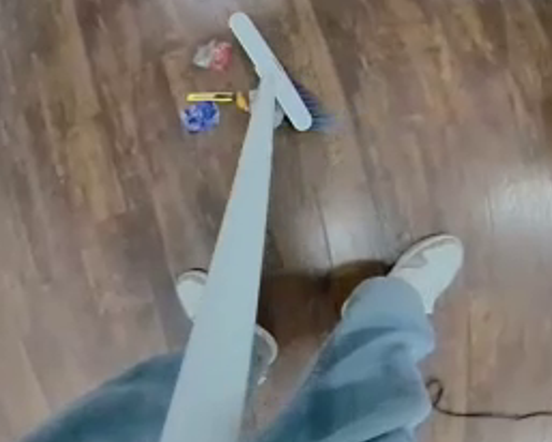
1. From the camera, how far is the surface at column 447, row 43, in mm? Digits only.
626
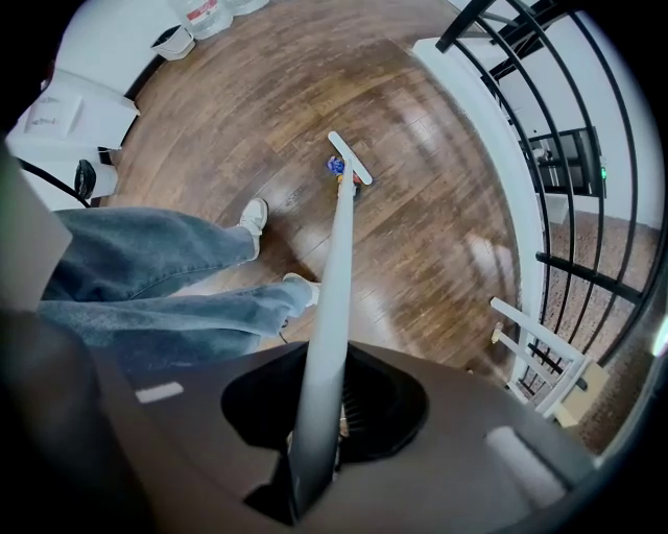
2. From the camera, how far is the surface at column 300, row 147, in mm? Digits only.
542
